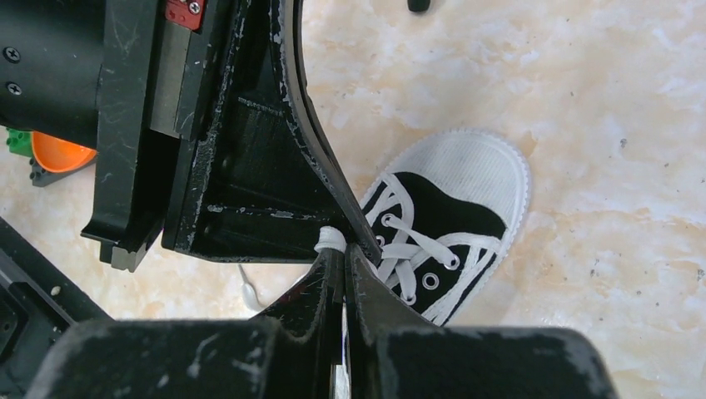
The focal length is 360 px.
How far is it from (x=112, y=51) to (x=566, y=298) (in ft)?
0.811

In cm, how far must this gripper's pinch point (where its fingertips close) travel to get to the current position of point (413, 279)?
5.6

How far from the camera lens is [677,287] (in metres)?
0.201

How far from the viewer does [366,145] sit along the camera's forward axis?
274 millimetres

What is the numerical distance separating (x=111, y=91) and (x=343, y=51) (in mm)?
234

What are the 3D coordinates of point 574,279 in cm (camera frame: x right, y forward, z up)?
(13.5, 21.7, -4.7)

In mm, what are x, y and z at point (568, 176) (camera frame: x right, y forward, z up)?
(137, 228, 16)

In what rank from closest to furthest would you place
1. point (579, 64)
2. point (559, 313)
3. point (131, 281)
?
point (559, 313)
point (579, 64)
point (131, 281)

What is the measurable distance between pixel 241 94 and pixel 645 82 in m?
0.251

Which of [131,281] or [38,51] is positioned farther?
[131,281]

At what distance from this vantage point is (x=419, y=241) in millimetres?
196

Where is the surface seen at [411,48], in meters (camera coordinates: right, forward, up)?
(0.045, 0.277, 0.118)

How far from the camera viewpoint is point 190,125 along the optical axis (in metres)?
0.096

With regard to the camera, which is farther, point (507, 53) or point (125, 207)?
point (507, 53)

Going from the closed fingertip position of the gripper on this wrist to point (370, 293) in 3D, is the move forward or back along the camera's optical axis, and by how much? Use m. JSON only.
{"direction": "back", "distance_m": 0.056}

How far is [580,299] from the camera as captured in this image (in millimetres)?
214

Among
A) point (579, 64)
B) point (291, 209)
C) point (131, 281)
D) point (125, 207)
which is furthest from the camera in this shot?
point (131, 281)

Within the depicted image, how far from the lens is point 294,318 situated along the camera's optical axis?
0.075 m

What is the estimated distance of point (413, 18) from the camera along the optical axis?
281 mm

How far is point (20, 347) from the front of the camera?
34.0 cm

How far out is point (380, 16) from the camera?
290 mm

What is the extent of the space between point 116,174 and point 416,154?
6.32 inches

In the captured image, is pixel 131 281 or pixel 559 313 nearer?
pixel 559 313

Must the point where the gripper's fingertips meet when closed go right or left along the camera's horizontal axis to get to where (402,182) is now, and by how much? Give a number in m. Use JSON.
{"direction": "right", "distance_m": 0.034}

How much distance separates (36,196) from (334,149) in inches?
13.33

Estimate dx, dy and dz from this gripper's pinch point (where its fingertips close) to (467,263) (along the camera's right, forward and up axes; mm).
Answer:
(64, 42, -12)

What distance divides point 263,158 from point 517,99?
0.199 metres
